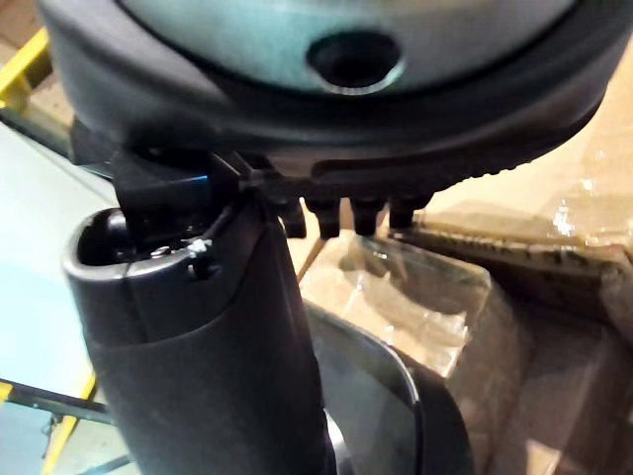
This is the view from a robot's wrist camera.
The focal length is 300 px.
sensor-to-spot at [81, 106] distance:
5.4 cm.
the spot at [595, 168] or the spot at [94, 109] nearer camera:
The spot at [94, 109].
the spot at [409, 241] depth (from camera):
17.4 cm.
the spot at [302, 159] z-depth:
6.3 cm.
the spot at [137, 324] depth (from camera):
4.8 cm.
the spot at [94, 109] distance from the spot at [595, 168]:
17.6 cm.
